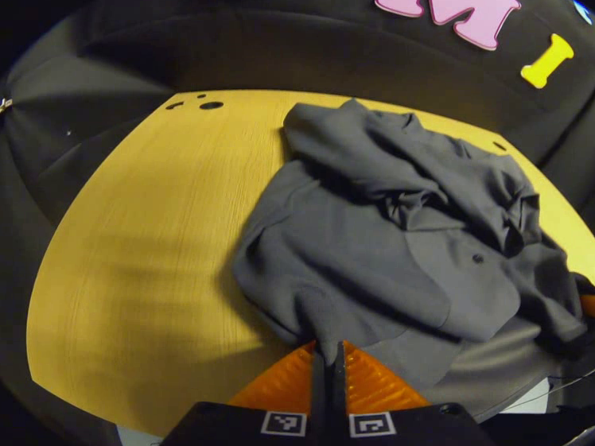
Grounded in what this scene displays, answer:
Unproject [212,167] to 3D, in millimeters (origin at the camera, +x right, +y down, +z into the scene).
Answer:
(-120, -89, 338)

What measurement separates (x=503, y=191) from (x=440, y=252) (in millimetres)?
182

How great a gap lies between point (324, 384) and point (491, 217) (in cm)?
30.3

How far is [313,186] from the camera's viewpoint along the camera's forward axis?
0.997ft

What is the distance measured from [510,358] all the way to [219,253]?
1.026 feet

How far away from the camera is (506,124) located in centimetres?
59.9

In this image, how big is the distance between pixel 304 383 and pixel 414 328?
0.129 metres

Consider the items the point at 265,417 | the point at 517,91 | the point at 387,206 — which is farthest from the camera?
the point at 517,91

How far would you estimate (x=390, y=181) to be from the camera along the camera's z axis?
262 millimetres

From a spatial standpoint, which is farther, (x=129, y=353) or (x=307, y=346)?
(x=129, y=353)

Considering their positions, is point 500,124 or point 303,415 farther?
point 500,124

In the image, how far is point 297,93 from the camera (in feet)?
1.932

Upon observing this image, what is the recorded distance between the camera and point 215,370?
0.158m

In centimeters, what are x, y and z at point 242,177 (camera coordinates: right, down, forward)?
(-7.3, -6.7, 32.4)

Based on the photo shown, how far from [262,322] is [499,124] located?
0.959 m

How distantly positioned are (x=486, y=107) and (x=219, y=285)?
2.874ft

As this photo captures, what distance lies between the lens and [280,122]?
45.4 cm

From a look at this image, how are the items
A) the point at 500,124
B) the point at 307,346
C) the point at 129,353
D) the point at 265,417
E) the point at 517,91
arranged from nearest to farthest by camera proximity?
the point at 265,417, the point at 307,346, the point at 129,353, the point at 517,91, the point at 500,124

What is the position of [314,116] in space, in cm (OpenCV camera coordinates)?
(2.0, -17.2, 33.2)

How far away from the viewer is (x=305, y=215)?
0.887ft

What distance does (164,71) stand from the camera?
462 mm

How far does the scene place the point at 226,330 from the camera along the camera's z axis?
184 millimetres

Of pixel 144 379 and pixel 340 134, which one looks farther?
pixel 340 134
